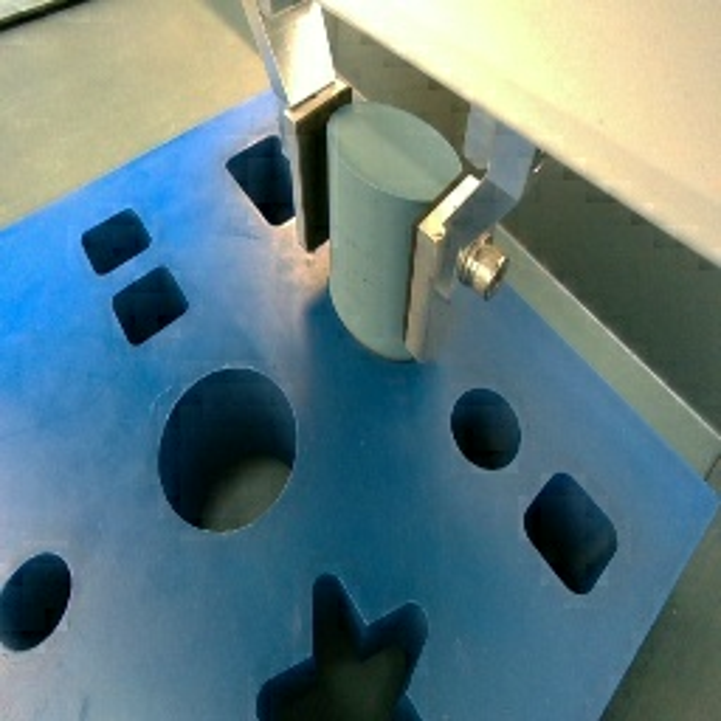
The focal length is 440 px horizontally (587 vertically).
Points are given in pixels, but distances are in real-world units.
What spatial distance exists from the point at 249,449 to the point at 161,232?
7.6cm

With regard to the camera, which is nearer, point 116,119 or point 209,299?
point 209,299

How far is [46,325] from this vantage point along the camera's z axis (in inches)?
6.17

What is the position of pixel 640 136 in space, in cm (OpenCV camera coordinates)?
(4.2, -2.4, 6.3)

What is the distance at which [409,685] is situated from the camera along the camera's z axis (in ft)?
0.355

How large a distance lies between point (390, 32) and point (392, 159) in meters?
0.035

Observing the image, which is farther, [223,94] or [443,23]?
[223,94]

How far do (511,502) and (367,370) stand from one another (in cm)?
5.5

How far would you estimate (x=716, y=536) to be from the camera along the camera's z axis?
0.563 ft

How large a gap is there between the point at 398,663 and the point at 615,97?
125 millimetres

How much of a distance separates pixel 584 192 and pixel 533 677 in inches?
7.07

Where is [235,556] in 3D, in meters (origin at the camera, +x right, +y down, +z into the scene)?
(-0.033, 0.041, 0.123)

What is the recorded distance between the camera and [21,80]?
317mm

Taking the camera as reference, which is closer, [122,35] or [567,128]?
[567,128]

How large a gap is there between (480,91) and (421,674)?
10.0 cm

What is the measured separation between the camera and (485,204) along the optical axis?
103mm

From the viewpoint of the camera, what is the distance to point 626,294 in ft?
0.707

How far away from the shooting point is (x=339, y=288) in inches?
5.74

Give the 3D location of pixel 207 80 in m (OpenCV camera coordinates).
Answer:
(-0.107, -0.155, 0.322)

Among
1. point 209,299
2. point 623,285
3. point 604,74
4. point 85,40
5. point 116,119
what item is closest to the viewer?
point 604,74

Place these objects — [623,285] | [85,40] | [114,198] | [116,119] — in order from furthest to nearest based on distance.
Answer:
1. [85,40]
2. [116,119]
3. [623,285]
4. [114,198]

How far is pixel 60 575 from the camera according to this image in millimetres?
128

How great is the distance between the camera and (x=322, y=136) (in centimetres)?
13.2
